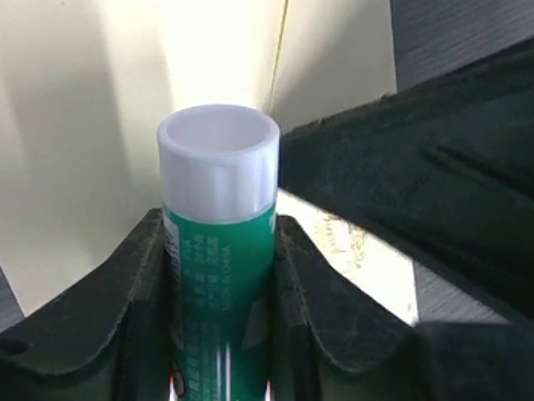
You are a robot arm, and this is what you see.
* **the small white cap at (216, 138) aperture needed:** 1.8 centimetres
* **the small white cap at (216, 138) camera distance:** 10.2 centimetres
